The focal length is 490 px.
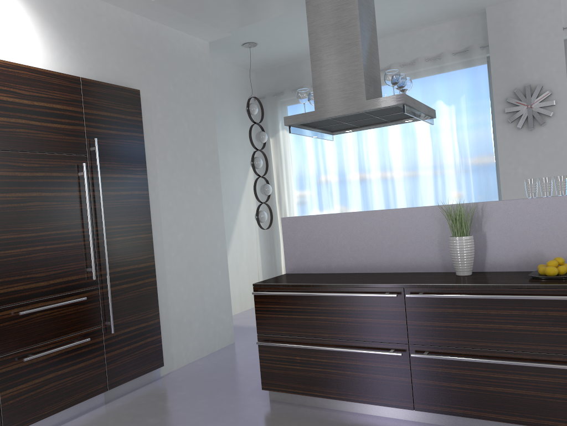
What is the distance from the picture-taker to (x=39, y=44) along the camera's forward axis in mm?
3531

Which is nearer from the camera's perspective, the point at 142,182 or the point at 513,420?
the point at 513,420

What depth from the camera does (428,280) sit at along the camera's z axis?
2988 millimetres

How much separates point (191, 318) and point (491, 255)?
279 cm

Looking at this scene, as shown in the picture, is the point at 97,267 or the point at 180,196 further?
the point at 180,196

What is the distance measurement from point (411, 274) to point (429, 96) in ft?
11.7

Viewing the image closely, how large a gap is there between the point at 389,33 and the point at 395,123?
2553mm

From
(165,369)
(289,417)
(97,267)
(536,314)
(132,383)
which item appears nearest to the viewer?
(536,314)

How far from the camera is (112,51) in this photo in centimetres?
409

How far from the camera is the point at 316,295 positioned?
3250 mm

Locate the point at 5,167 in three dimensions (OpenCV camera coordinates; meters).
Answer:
(-1.81, -0.30, 3.19)

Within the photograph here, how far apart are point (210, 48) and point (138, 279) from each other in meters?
3.47

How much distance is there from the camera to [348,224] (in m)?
3.62

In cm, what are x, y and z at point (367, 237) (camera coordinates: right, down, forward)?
(61, 18, 355)

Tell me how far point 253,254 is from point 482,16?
4279 mm

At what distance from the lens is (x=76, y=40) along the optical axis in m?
3.80

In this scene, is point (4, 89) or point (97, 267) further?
point (97, 267)

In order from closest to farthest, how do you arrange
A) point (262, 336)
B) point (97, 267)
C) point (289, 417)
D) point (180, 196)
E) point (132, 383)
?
point (289, 417) < point (262, 336) < point (97, 267) < point (132, 383) < point (180, 196)

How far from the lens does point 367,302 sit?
3.07 meters

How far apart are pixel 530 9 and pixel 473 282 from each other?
163 inches

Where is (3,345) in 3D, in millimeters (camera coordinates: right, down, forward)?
(-1770, 833, 3098)

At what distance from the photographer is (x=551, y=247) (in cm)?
296

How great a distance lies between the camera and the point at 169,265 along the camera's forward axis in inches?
177
